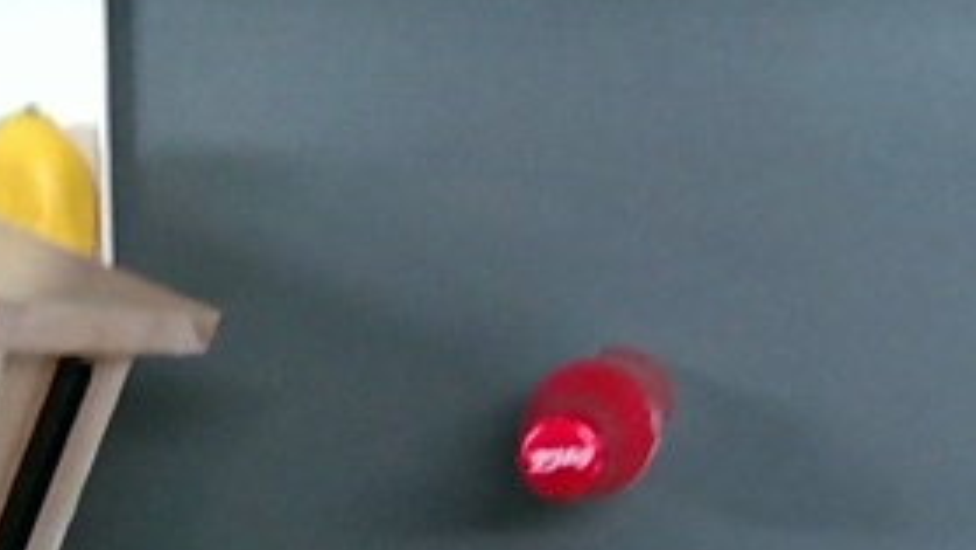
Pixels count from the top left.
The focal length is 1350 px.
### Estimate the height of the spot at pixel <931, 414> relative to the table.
0.0 inches

